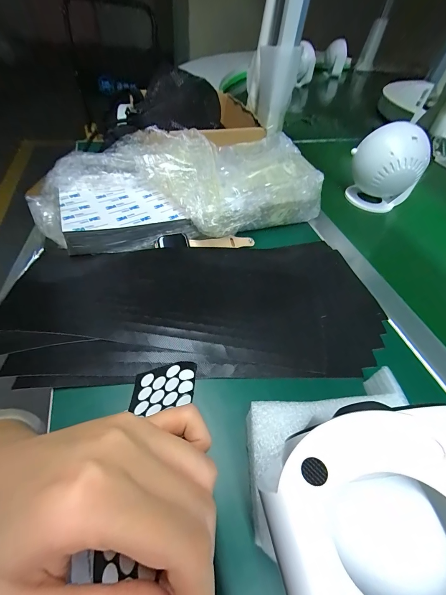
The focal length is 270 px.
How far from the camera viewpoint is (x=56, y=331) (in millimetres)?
259

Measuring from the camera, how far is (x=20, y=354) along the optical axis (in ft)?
0.804

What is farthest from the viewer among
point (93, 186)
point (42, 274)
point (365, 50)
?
point (365, 50)

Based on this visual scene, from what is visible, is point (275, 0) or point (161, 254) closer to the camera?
point (161, 254)

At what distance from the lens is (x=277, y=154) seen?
1.363 feet

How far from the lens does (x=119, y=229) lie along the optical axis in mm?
326

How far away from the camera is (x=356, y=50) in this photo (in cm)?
144.5

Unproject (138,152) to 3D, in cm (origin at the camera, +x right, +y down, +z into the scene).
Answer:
(-11.4, -19.5, 36.8)

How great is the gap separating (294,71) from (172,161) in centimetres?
29.7

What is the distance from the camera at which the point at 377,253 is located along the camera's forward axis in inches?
34.59

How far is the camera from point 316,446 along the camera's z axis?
0.109m

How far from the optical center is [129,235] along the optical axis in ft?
1.094

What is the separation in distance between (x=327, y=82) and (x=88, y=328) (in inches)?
64.10

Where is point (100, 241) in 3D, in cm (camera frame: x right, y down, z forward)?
(-14.7, -6.7, 32.7)

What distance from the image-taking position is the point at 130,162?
0.371 meters

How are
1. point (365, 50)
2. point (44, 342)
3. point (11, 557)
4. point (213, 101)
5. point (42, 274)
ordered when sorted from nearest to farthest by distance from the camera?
point (11, 557)
point (44, 342)
point (42, 274)
point (213, 101)
point (365, 50)

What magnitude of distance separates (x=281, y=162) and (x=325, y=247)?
0.141m

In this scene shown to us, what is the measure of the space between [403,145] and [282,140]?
6.92 inches

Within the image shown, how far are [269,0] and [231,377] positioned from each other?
597 millimetres

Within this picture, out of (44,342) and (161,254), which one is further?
(161,254)

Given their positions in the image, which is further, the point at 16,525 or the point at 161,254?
the point at 161,254

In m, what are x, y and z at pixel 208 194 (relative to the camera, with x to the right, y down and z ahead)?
(-0.019, -0.133, 0.354)

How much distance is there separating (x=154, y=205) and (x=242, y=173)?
0.460 feet
